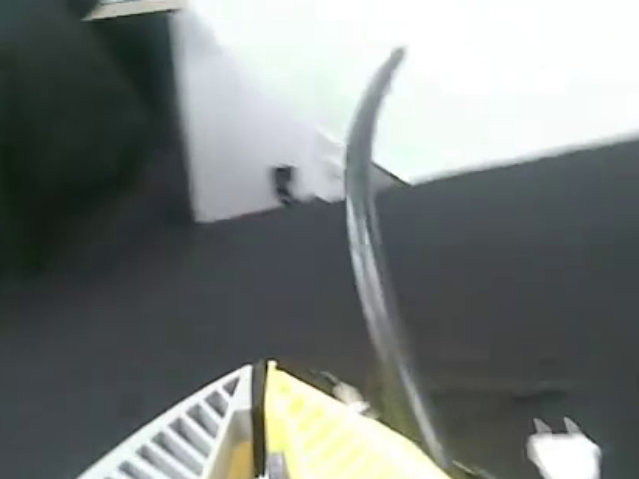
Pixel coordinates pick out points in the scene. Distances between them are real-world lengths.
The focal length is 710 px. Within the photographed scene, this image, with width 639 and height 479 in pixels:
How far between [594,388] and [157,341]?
232 millimetres

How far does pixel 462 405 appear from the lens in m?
0.346

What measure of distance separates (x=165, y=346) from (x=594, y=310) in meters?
0.247

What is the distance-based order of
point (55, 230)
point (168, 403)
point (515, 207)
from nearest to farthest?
point (168, 403) → point (55, 230) → point (515, 207)

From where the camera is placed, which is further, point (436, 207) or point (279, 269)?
point (436, 207)

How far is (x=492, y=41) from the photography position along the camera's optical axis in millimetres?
955

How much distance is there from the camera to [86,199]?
19.86 inches

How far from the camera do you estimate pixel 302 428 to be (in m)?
0.105

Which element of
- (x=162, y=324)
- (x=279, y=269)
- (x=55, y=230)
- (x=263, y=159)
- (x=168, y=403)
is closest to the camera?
(x=168, y=403)

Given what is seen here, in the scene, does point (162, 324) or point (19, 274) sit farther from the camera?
point (19, 274)

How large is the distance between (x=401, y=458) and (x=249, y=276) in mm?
364

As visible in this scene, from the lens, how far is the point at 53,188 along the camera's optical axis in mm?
486

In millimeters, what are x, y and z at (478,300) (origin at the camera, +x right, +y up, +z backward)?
(95, -37, -425)

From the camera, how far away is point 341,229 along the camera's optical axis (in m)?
0.509

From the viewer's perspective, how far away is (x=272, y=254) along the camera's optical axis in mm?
480

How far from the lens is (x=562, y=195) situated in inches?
21.69

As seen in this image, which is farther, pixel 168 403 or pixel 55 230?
pixel 55 230

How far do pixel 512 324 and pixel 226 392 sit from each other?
316 millimetres

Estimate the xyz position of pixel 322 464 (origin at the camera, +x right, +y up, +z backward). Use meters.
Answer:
(0.000, -0.031, -0.097)

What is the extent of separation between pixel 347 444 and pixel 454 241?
402 millimetres

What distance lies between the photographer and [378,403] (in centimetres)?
34.7

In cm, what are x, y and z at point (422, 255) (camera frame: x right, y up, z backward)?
(6.9, -1.1, -47.5)

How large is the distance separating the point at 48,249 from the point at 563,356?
346 mm
